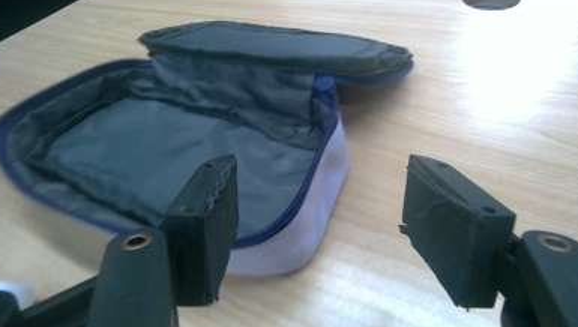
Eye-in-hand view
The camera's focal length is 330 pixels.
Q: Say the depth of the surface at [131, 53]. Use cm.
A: 34.7
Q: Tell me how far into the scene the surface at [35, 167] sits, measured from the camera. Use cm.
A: 21.1
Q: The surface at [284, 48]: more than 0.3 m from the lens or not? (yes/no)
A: no
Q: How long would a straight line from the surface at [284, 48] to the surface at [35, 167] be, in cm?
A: 18.1
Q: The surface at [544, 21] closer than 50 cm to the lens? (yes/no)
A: yes
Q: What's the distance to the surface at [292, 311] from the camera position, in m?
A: 0.149
